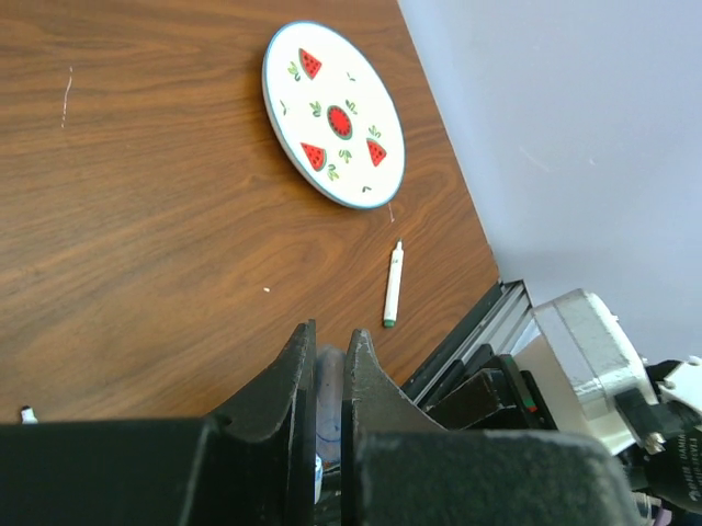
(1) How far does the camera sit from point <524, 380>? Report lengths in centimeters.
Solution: From the lens, point <524, 380> is about 20.9 centimeters away.
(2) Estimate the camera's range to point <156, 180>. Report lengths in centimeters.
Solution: The distance between the camera and point <156, 180> comes out to 31.2 centimeters.
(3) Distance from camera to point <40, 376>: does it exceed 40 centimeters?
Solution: no
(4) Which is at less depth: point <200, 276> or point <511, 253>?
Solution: Of the two, point <200, 276> and point <511, 253>, the one nearest the camera is point <200, 276>.
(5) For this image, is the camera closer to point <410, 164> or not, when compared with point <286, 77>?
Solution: no
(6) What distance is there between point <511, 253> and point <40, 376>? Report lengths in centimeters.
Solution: From point <511, 253> to point <40, 376> it is 68.3 centimeters.
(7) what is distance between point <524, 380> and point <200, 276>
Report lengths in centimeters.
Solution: Straight-line distance, point <524, 380> to point <200, 276>: 23.5 centimeters.
